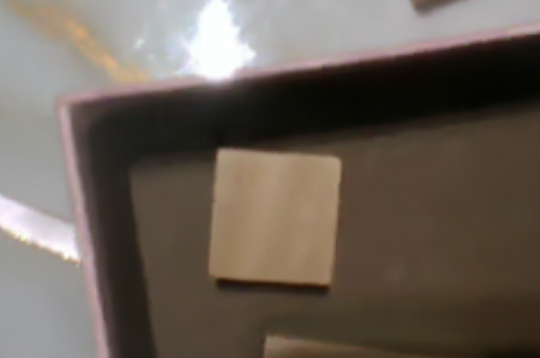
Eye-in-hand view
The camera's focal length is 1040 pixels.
* **the small wooden cube seen at (276, 189) width across:** 2.8 cm
